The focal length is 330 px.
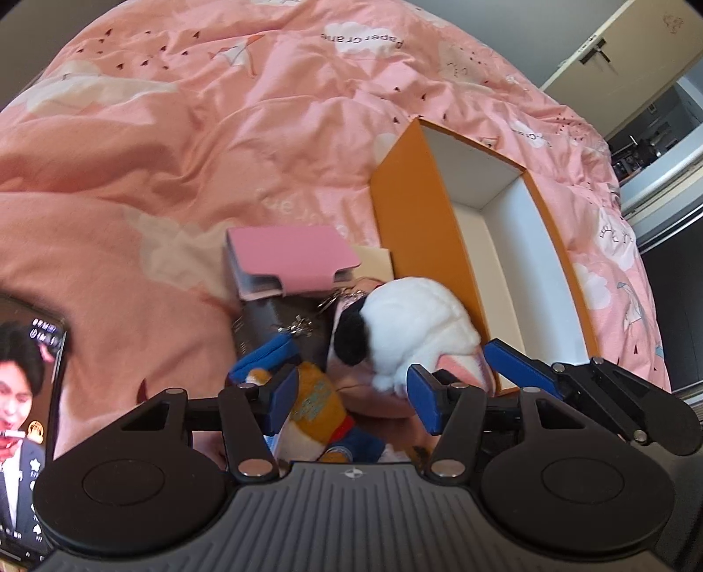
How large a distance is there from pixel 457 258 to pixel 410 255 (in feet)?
0.22

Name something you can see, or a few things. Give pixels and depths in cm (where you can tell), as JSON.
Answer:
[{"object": "lit screen", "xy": [22, 396]}, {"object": "door", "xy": [615, 39]}, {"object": "pink duvet", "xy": [175, 131], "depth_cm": 25.4}, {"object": "dark case", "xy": [281, 320], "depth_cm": 23.3}, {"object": "pink card holder", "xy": [286, 260], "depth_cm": 24.7}]

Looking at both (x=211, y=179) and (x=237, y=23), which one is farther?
(x=237, y=23)

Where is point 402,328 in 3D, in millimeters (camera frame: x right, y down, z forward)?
(29, 20, 190)

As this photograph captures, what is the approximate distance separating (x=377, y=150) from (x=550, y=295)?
303mm

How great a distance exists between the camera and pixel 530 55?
4.612 ft

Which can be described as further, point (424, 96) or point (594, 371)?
point (424, 96)

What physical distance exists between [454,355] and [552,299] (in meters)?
0.29

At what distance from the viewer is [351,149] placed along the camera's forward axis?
1.269 feet

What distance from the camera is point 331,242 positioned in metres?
0.28

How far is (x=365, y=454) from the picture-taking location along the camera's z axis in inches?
6.59

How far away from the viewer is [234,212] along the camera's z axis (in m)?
0.29

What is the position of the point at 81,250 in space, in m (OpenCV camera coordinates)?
(-0.170, -0.027, 0.151)

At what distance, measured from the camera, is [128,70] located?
287 millimetres

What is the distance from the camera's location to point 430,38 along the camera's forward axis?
60.6 cm

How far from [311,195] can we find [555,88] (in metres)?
2.15

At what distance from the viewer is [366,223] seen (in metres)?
0.37

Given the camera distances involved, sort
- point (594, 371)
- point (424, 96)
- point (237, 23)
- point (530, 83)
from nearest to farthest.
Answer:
point (594, 371), point (237, 23), point (424, 96), point (530, 83)
